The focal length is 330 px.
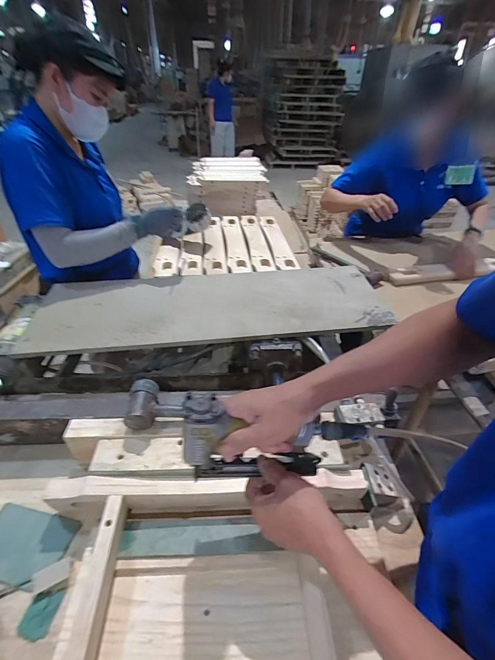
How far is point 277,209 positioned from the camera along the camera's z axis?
2182 mm

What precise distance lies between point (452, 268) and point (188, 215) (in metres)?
0.943

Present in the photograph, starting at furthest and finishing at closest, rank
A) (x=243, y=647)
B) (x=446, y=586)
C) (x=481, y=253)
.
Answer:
(x=481, y=253) → (x=243, y=647) → (x=446, y=586)

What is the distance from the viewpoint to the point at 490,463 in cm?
30.8

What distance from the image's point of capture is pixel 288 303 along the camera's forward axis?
79.8cm

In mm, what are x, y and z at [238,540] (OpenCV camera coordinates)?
(-13, 305, 475)

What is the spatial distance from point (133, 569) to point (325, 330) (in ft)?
1.765

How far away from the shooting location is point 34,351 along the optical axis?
0.665 meters

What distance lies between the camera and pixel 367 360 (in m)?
0.405

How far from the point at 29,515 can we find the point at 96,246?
24.23 inches

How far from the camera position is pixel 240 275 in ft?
2.978

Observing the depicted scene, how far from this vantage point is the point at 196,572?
45.0 cm

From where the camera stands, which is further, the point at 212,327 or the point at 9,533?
the point at 212,327

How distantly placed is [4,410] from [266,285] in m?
0.612

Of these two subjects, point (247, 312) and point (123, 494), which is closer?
point (123, 494)

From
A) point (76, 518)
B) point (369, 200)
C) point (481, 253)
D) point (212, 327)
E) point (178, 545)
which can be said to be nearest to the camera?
point (178, 545)

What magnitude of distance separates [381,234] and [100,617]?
1499 mm

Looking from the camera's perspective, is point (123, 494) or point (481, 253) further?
point (481, 253)

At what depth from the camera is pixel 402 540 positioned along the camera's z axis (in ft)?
1.655

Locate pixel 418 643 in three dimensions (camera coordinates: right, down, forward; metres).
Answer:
(0.145, 0.268, 0.280)

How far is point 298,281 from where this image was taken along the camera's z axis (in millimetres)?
875

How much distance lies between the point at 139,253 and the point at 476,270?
1403 mm

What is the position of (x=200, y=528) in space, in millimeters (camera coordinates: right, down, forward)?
(-70, 295, 489)
